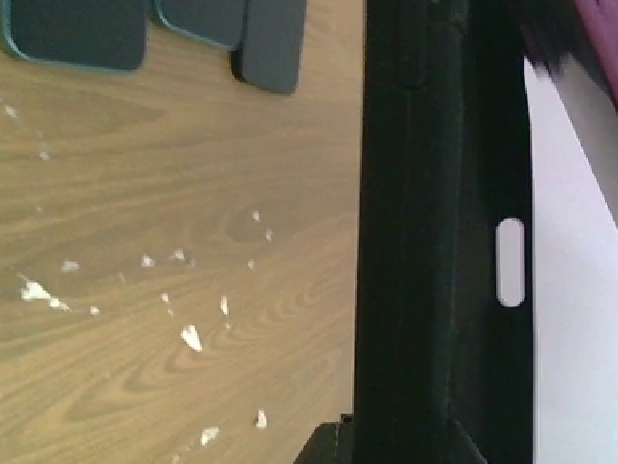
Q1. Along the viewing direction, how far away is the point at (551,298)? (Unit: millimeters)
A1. approximately 734 mm

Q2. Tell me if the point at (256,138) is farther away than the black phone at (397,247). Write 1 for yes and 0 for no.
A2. 1

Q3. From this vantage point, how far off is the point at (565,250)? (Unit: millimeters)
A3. approximately 717 mm

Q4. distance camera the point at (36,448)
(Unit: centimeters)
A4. approximately 27.2 cm

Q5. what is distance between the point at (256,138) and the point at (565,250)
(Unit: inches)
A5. approximately 18.4 in

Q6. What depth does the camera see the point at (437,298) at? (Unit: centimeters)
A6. approximately 6.8 cm

